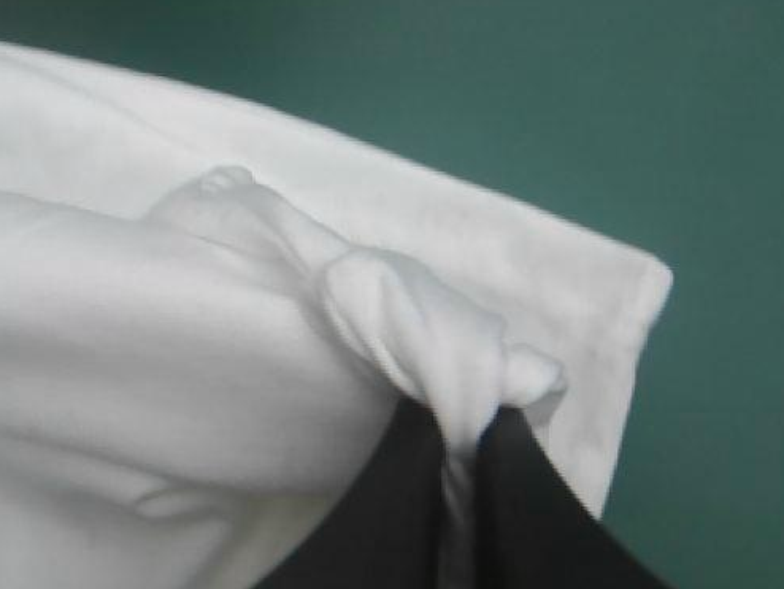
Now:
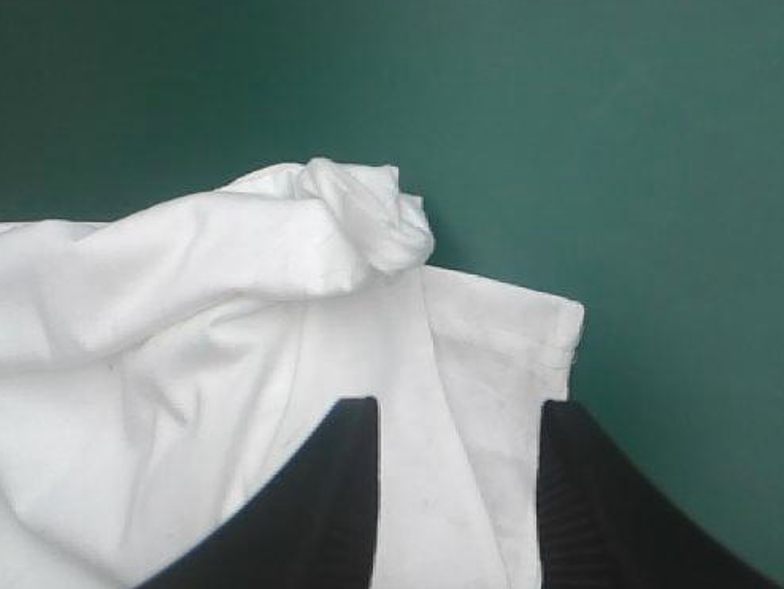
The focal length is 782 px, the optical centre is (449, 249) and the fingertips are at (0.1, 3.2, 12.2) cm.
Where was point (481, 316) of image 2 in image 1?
[537, 266]
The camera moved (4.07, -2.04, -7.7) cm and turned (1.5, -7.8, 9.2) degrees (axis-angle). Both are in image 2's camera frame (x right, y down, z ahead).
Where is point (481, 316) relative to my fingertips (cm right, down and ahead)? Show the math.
Match in image 1: (537, 266)
Lens distortion: small
Without the rotation = (537, 266) rotated by (-1.5, 7.8, -9.2) degrees = (650, 264)
Parallax in x = 650 - 481 = 169 px
Pixels from centre = 650 - 449 = 201 px
Depth = (focal length * move right - pixels from centre * move ahead) / parallax = (782 * 4.07 - 201 * (-7.7)) / 169 = (3182.74 - (-1547.7)) / 169 = 4730.44 / 169 = 28.0 cm
Right of the camera = (x - centre x) * depth / focal length = (481 - 449) * 28.0 / 782 = 1.1 cm
Down from the camera = (y - centre y) * depth / focal length = (316 - 249) * 28.0 / 782 = 2.4 cm
From the fingertips = (right, down, depth) - fingertips = (1.1, 2.4, 28.0) - (0.1, 3.2, 12.2) = (1.0, -0.8, 15.8) cm
Between the fingers? no
